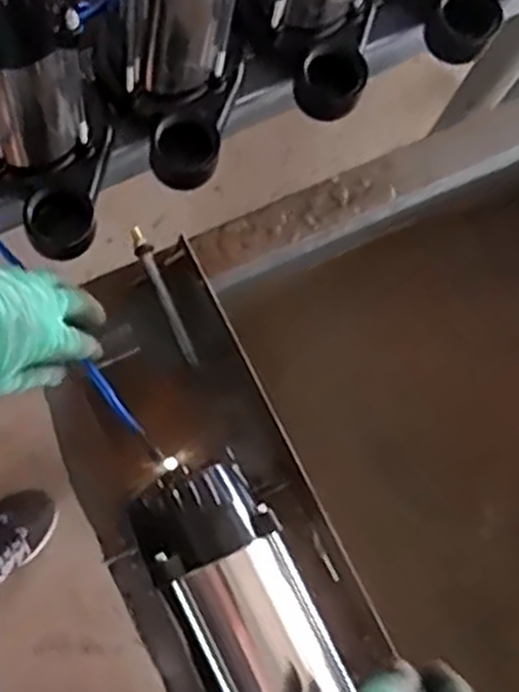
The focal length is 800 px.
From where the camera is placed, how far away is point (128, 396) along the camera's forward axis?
722 millimetres

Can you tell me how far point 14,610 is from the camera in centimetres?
135.2

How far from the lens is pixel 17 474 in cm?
137.5

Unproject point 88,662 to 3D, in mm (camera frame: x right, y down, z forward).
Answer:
(-297, 552, 1334)

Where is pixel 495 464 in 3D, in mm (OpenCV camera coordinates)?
(230, 119, 831)

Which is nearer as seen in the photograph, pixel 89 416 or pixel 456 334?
pixel 89 416

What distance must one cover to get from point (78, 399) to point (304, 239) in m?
0.23

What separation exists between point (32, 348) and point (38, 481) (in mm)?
928

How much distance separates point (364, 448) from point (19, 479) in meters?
0.75

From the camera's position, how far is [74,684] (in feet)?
4.34

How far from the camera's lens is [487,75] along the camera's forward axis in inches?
45.67

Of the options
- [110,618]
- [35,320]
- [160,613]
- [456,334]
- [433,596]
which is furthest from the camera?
[110,618]

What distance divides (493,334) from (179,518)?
46.8 cm

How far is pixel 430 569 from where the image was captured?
80.4cm

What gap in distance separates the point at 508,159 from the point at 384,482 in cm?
32.9

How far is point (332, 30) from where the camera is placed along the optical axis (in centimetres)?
70.5

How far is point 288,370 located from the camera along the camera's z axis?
881 mm

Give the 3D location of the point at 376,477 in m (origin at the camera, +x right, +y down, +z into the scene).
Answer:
(0.117, 0.138, 0.848)

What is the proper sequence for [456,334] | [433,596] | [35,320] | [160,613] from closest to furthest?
[35,320]
[160,613]
[433,596]
[456,334]

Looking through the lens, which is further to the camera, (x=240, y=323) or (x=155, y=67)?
(x=240, y=323)

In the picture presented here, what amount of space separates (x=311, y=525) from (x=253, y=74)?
0.38 m

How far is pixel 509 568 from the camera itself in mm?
787
